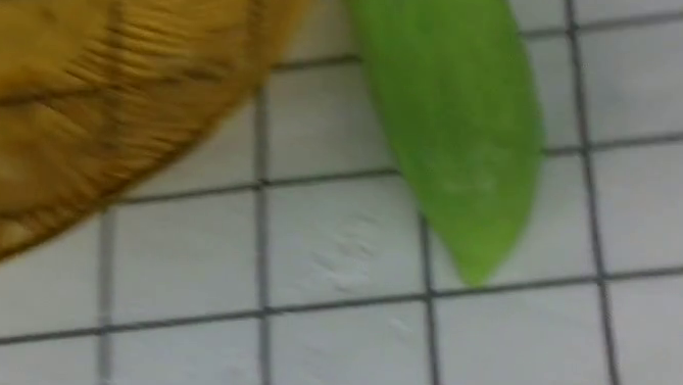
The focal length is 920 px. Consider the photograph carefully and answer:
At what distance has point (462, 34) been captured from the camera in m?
0.25

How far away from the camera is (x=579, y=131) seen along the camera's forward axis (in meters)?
0.28

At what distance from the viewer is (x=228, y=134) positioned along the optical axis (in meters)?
0.29

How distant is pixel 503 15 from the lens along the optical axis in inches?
10.04

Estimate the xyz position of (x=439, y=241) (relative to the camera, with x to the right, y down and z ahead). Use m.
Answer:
(0.029, 0.015, 0.277)

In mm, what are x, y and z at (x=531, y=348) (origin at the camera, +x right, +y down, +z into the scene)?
(55, 45, 266)

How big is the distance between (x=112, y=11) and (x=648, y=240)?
0.18 meters

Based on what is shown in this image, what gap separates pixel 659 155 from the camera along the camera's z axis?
0.919 feet

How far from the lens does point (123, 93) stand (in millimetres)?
298

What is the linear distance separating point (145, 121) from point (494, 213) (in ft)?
0.38

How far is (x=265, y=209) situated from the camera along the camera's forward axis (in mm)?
283

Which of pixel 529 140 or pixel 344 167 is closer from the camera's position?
pixel 529 140

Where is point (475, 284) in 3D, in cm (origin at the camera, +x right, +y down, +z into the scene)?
(3.9, 2.7, 27.1)

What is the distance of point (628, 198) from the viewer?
0.908 ft

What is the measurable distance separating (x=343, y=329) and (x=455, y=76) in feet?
0.26

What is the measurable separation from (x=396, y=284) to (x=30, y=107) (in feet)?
0.43

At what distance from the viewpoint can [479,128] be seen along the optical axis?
0.807ft

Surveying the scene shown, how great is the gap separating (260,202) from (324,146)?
26 mm

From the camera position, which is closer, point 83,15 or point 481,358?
point 481,358

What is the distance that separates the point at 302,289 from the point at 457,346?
0.159 feet
